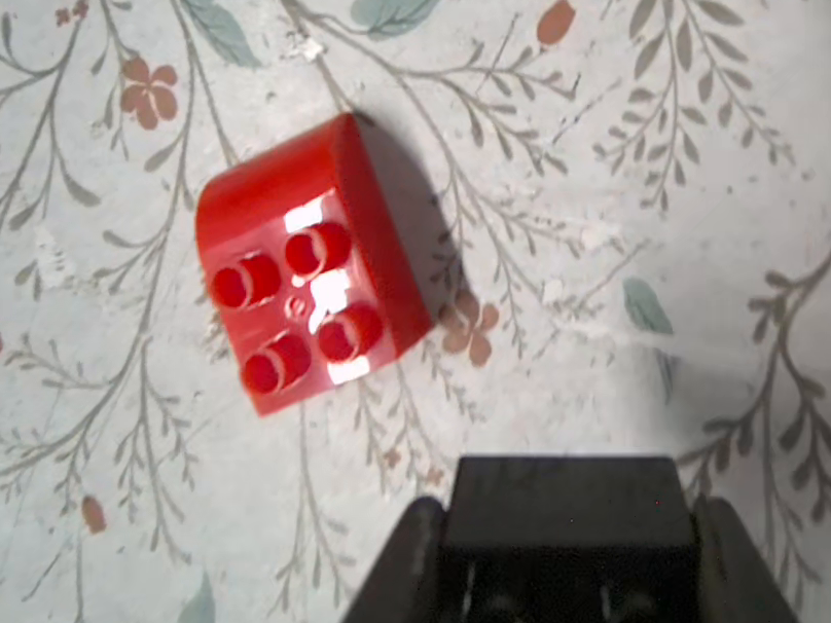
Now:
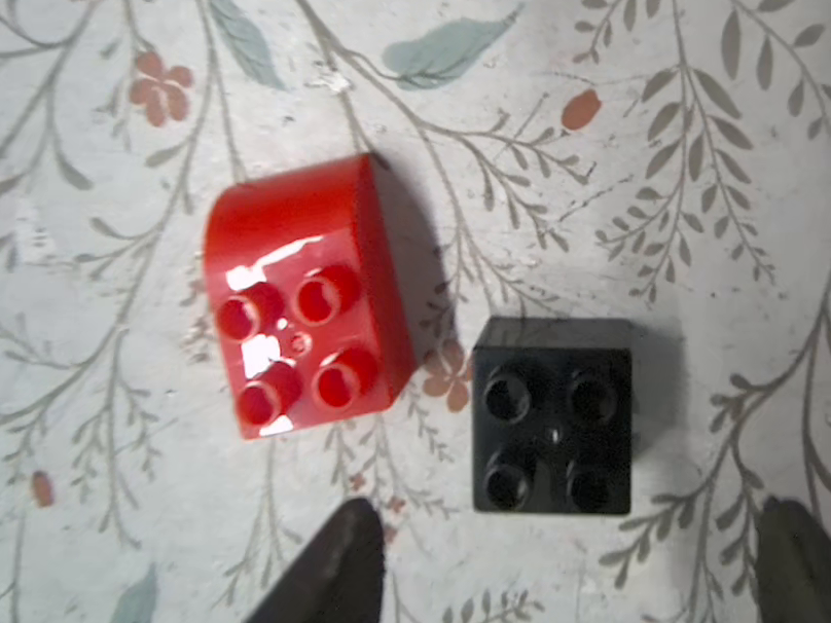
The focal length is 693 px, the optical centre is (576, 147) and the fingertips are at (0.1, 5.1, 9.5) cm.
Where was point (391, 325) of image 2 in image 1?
[396, 282]
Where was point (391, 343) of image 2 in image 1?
[397, 300]
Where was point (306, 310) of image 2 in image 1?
[296, 268]
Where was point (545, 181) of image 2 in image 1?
[531, 104]
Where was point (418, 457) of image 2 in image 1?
[449, 422]
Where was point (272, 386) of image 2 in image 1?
[275, 353]
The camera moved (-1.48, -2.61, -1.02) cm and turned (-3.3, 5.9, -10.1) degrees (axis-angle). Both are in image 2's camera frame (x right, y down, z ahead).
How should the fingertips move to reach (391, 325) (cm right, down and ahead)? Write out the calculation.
Same point in image 1: (396, 282)
Lens distortion: small
With the camera's turn undone = (396, 282) rotated by (3.3, -5.9, 10.1) degrees = (301, 204)
Disparity in y = 204 - 325 = -121 px
Pixels from centre = 204 - 147 = 57 px
Depth = (focal length × move down - pixels from centre × move ahead) / disparity = (693 × (-2.61) - 57 × (-1.02)) / (-121) = (-1808.73 - (-58.14)) / (-121) = -1750.59 / (-121) = 14.5 cm
Right of the camera ≈ -3.9 cm
Down from the camera ≈ 3.5 cm
From the fingertips = (right, down, depth) - fingertips = (-3.9, 3.5, 14.5) - (0.1, 5.1, 9.5) = (-4.0, -1.6, 5.0) cm
Between the fingers? no
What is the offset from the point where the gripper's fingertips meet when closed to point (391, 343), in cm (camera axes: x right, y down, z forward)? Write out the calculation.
Same point in image 1: (397, 300)
Lens distortion: small
With the camera's turn undone = (397, 300) rotated by (3.3, -5.9, 10.1) degrees = (300, 223)
Disparity in y = 223 - 343 = -120 px
Pixels from centre = 223 - 147 = 76 px
Depth = (focal length × move down - pixels from centre × move ahead) / disparity = (693 × (-2.61) - 76 × (-1.02)) / (-120) = (-1808.73 - (-77.52)) / (-120) = -1731.21 / (-120) = 14.4 cm
Right of the camera ≈ -3.8 cm
Down from the camera ≈ 3.8 cm
From the fingertips = (right, down, depth) - fingertips = (-3.8, 3.8, 14.4) - (0.1, 5.1, 9.5) = (-3.9, -1.3, 4.9) cm
Between the fingers? no
